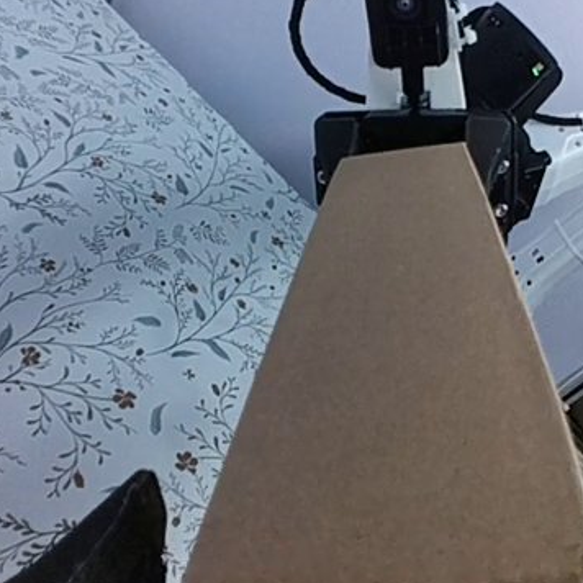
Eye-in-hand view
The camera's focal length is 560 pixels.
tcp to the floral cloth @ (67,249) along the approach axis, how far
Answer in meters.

0.308m along the approach axis.

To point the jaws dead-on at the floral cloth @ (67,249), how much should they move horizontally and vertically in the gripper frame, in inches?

The gripper should go 9.3in left and 4.5in down.

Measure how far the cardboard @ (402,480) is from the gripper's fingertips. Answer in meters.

Estimated at 0.035m.

